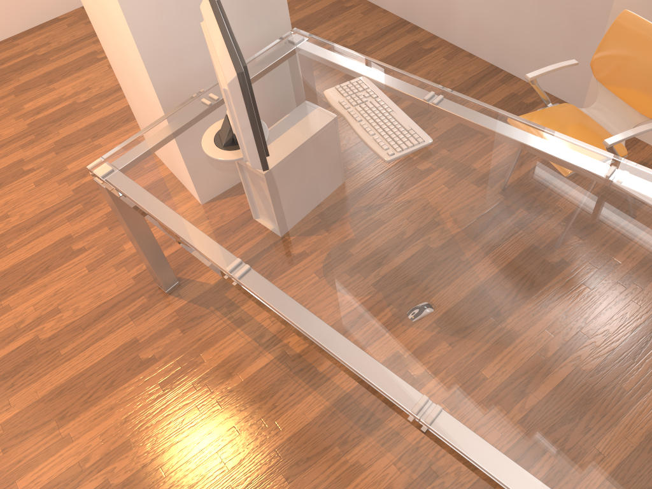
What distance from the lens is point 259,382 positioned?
2247 mm

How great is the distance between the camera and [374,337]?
4.81 feet

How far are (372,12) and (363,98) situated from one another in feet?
7.11

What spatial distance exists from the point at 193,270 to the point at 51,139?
1502mm

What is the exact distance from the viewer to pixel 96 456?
213 centimetres

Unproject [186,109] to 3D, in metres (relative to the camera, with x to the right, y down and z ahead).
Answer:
(-0.54, -0.52, 2.19)

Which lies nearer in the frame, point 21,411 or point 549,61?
point 21,411

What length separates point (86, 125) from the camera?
3470 mm

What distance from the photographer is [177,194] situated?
1.89 meters

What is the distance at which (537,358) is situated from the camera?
54.3 inches

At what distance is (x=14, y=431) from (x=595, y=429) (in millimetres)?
2100

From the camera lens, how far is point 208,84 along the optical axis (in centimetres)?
249

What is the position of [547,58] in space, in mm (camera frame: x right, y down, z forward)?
(1198, -1005, 3048)

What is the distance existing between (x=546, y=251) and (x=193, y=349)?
4.86 feet

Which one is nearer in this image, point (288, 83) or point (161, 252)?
point (288, 83)

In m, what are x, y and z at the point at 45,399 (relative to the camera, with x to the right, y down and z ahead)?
(-1.15, 0.63, 2.31)

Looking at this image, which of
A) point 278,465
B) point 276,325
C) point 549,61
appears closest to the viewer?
point 278,465

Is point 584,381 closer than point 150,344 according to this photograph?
Yes

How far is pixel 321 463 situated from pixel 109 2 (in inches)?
74.6

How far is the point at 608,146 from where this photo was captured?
1995 mm

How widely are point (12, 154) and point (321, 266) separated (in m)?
2.62

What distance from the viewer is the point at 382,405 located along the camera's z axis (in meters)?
2.13

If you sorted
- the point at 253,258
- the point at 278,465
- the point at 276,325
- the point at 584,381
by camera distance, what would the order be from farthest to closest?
the point at 276,325 → the point at 278,465 → the point at 253,258 → the point at 584,381
